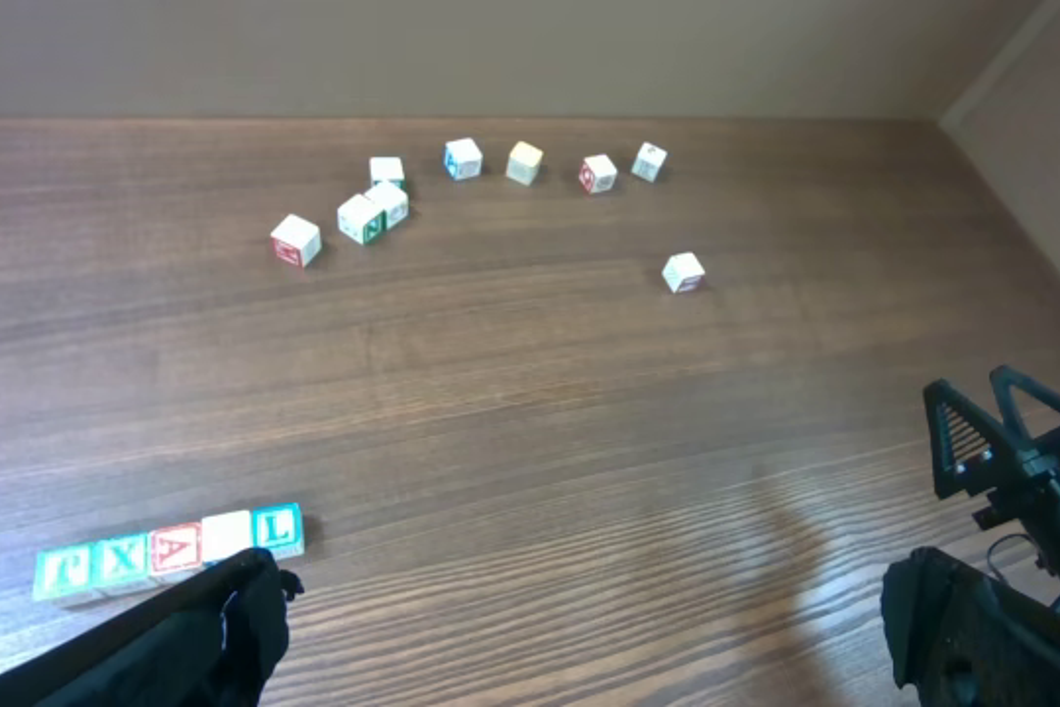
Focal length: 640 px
**Question:** Gust hitting the blue-lettered cube near 65,566 on its outward-facing side: would it move right or left in the photo?
**Answer:** Right

**Question:** If you stood behind the lens, would the green-faced cube near 277,519 be on your right compared to the blue-lettered cube near 65,566?
**Answer:** Yes

